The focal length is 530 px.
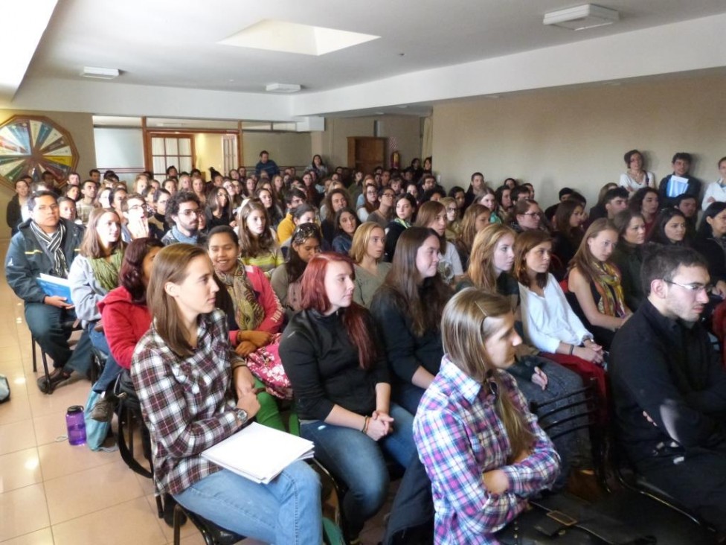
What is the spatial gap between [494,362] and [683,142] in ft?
22.2

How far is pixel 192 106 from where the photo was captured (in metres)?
10.7

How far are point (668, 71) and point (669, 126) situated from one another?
1.69 meters

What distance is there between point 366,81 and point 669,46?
524 centimetres

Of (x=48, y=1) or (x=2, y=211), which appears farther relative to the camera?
(x=2, y=211)

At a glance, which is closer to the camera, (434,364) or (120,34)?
(434,364)

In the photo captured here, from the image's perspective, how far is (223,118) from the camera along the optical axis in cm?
1116

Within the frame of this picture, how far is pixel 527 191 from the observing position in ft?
21.6

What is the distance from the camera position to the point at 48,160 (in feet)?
31.4

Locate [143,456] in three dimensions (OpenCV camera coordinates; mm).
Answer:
(-1193, 995, 2855)

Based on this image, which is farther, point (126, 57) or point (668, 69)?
point (126, 57)

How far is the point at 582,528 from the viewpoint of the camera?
1436 millimetres

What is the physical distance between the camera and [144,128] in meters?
10.6

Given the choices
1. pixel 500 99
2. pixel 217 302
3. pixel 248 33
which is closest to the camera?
pixel 217 302

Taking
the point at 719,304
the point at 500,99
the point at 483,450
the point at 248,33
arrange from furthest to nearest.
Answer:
the point at 500,99 → the point at 248,33 → the point at 719,304 → the point at 483,450

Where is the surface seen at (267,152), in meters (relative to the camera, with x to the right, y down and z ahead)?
(-2.18, -2.74, 12.00)

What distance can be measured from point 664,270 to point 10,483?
3.11 m

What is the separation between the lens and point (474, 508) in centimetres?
142

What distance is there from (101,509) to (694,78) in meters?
7.62

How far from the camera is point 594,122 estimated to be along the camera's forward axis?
7801mm

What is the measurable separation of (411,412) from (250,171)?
10.4 metres

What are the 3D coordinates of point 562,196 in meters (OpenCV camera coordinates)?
(2.70, -1.02, 7.11)

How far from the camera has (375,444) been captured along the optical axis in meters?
2.02
